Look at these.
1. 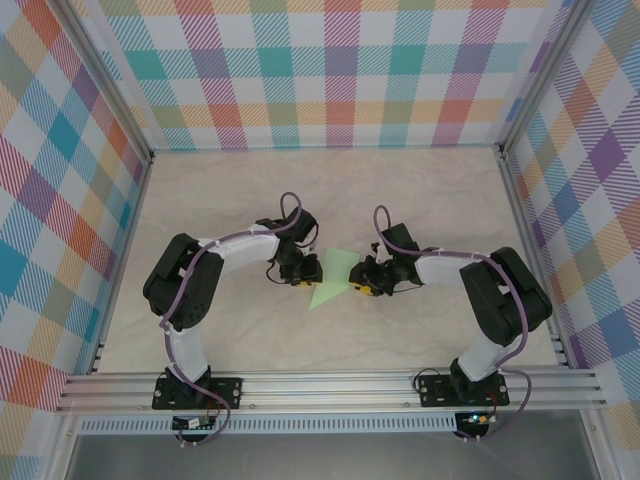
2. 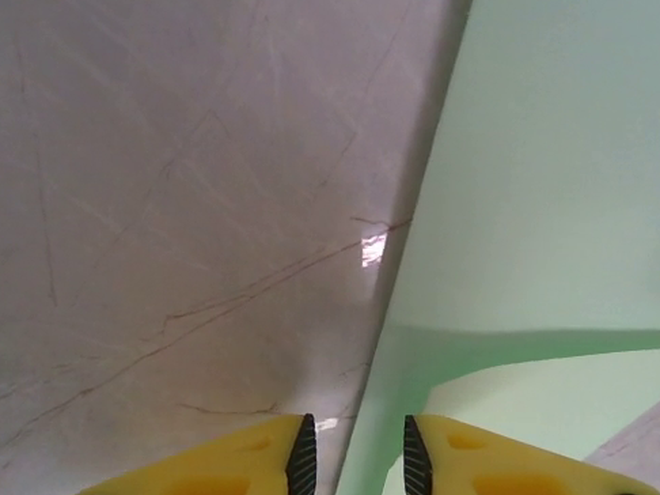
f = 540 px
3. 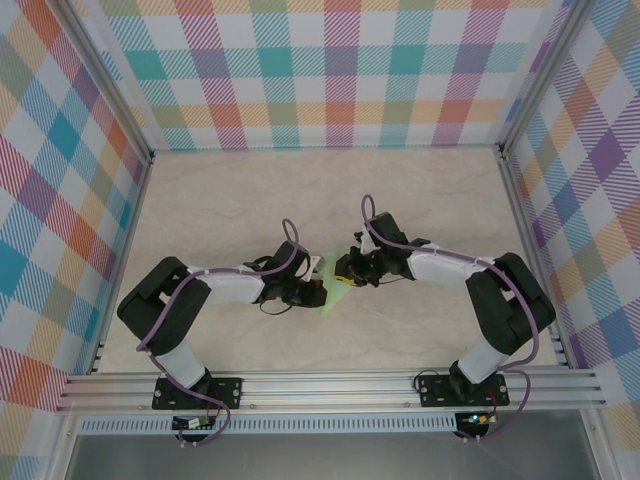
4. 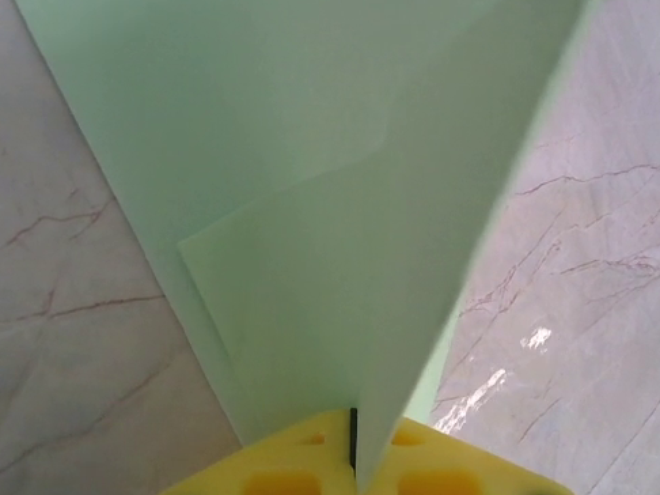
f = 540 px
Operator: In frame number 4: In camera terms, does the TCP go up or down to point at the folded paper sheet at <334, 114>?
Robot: Go up to aim at the folded paper sheet at <334, 114>.
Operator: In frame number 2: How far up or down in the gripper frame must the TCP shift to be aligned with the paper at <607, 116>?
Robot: Should be 5.0 cm up.
